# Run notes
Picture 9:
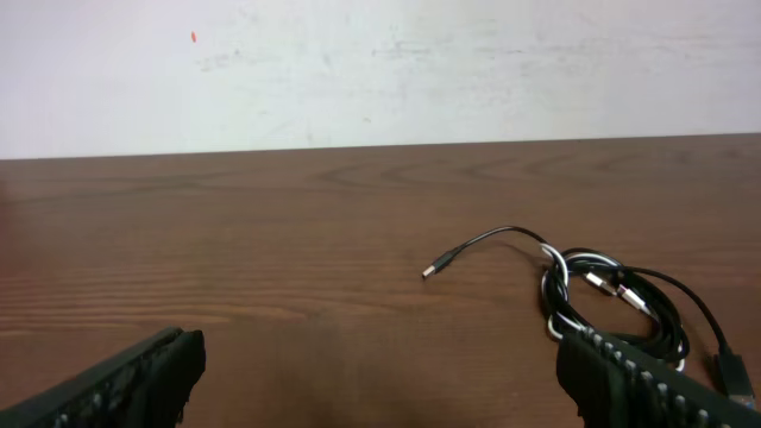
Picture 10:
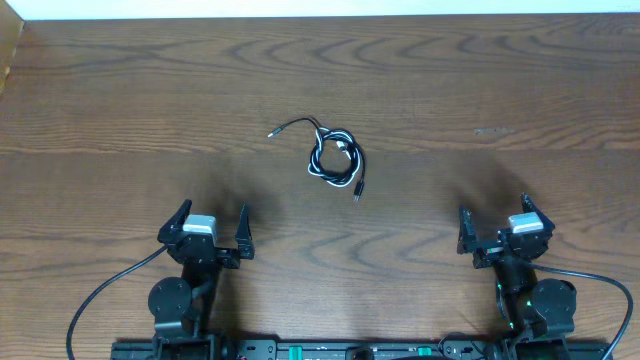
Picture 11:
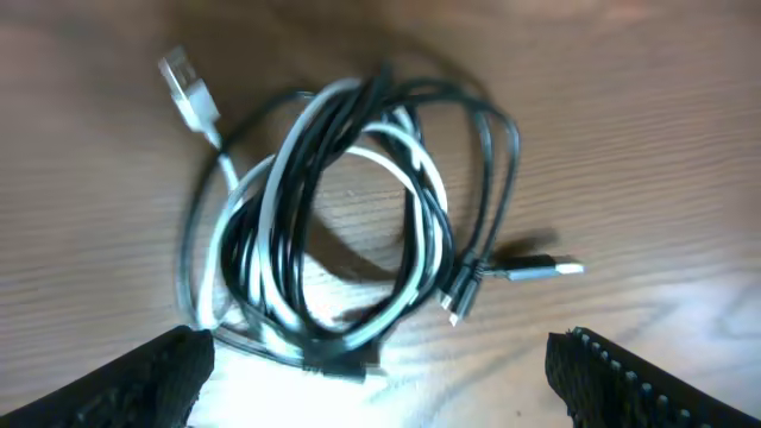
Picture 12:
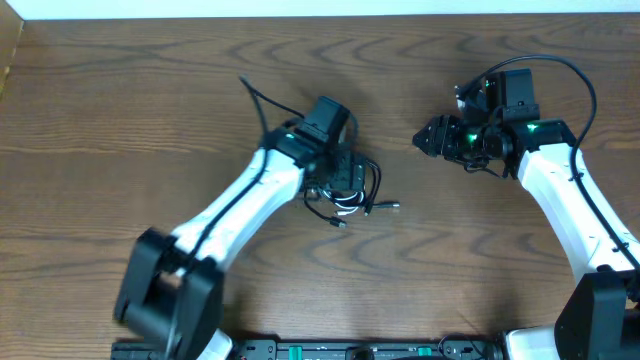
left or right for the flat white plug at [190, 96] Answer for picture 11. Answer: left
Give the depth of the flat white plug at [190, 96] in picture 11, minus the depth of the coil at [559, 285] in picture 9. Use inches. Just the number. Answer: -6.4
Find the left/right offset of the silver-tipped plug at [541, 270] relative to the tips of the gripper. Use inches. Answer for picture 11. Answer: right 3.5
